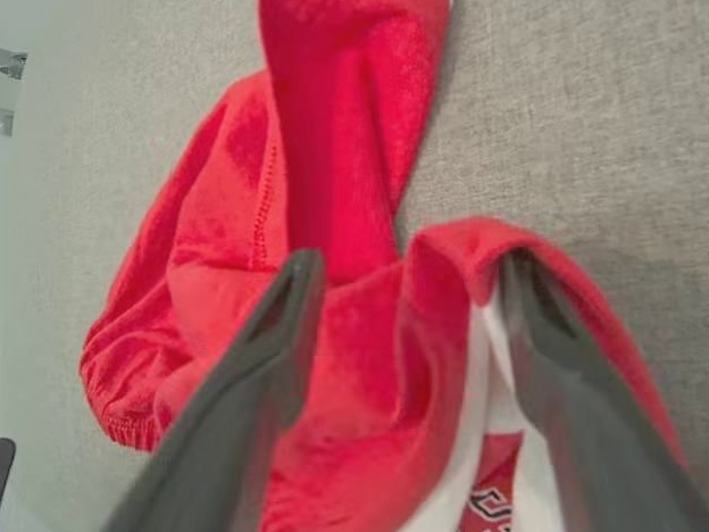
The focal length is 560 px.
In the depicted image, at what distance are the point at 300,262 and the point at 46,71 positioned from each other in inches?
18.60

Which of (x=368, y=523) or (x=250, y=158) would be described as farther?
(x=250, y=158)

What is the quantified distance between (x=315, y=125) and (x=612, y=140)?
0.087 meters

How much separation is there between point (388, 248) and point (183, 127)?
15.9 cm

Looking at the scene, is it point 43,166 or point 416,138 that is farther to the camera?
point 43,166

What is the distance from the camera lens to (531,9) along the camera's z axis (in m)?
0.155

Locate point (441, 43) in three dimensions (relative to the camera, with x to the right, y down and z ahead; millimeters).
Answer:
(27, -69, 168)

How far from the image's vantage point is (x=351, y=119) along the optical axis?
0.176 m

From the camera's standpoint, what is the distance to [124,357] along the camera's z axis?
0.866 ft

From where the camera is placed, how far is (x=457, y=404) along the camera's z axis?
141 mm

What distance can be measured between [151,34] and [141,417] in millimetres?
217

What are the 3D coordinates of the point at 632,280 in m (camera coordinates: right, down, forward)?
(0.070, 0.004, 0.137)

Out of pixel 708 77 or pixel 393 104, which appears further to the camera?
pixel 393 104

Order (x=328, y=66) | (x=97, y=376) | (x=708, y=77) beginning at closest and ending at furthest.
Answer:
1. (x=708, y=77)
2. (x=328, y=66)
3. (x=97, y=376)

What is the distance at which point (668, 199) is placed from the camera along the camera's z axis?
0.131 meters

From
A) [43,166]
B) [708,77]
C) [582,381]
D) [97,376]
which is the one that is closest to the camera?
[582,381]

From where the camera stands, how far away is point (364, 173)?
0.179 m

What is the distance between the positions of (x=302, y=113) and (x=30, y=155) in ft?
1.341

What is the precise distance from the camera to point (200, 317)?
0.211 meters

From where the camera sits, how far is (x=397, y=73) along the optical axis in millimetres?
169

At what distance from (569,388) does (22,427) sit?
521mm

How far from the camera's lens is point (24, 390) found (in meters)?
0.477

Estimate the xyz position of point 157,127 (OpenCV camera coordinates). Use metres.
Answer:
(-0.109, -0.076, 0.310)
